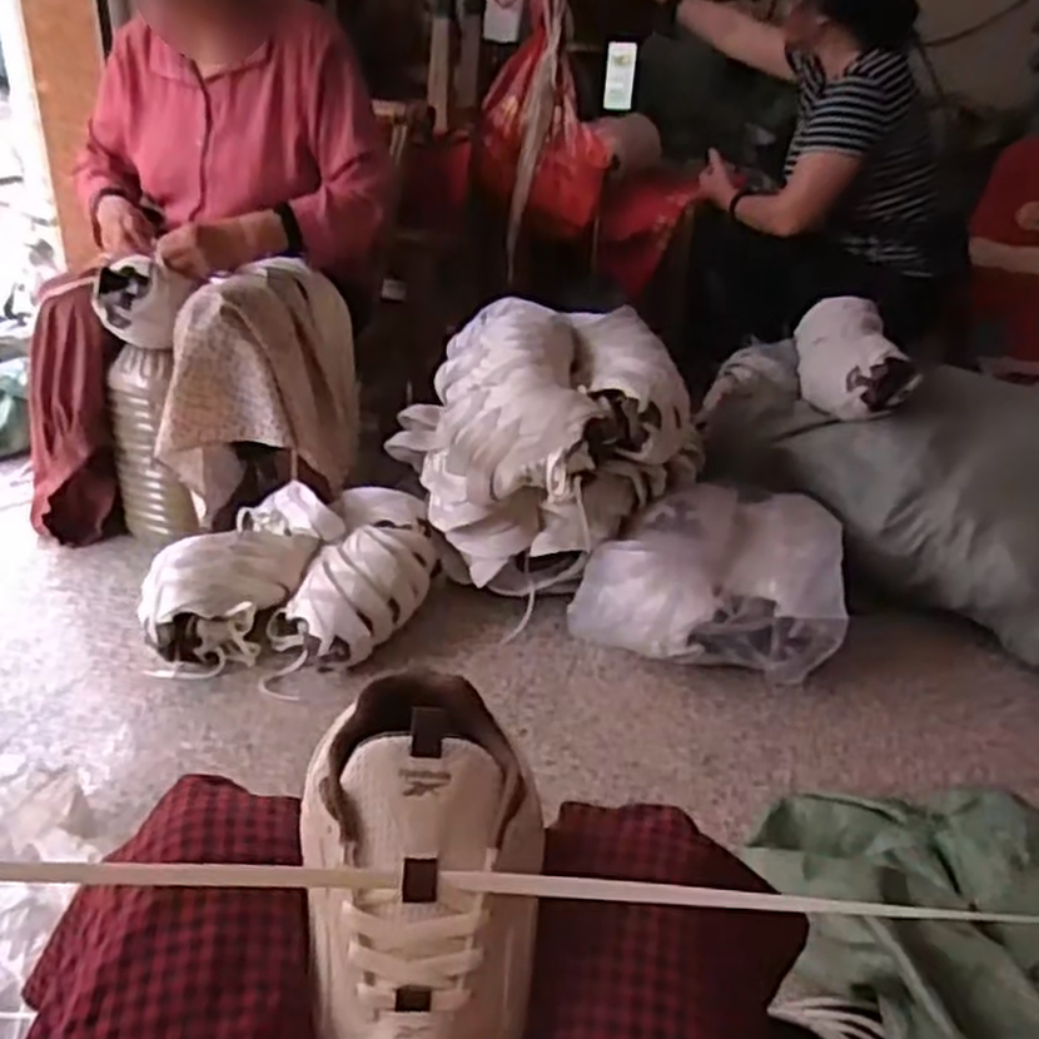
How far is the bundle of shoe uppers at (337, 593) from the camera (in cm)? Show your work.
Edge pixels: (409, 494), (294, 700)
Real size: about 33.9 cm
Size in pixels = sqrt((409 - 294)^2 + (700 - 494)^2) = 236 px
Focal length: about 940 px
Distance from the camera = focal length * real size / size in pixels = 940 * 33.9 / 236 = 135.0 cm
